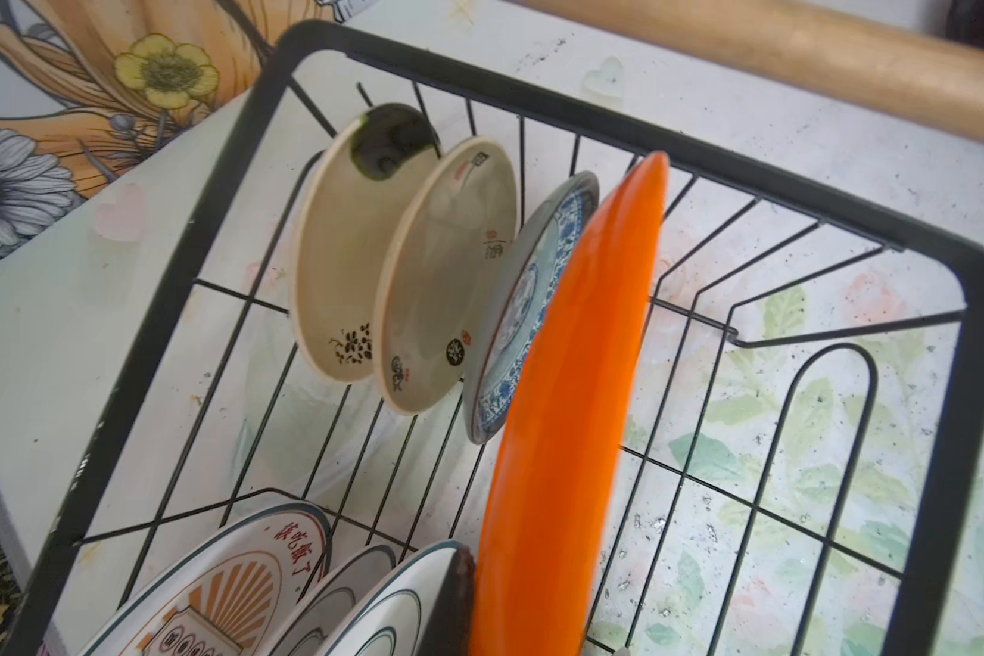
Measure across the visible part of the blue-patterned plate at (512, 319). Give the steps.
Physical size ≈ 12.5 cm
Edge pixels: (467, 429), (576, 174)
Size in pixels = √((576 − 467)² + (429 − 174)²) = 277 px
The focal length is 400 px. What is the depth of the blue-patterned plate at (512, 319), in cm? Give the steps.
Distance = focal length × physical size ÷ size in pixels = 400 × 12.5 ÷ 277 = 18.1 cm
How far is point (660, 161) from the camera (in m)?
0.076
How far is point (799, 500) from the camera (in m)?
0.285
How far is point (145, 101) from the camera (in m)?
0.315
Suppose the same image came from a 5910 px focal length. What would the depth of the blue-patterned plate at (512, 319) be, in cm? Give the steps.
Distance = focal length × physical size ÷ size in pixels = 5910 × 12.5 ÷ 277 = 266.7 cm
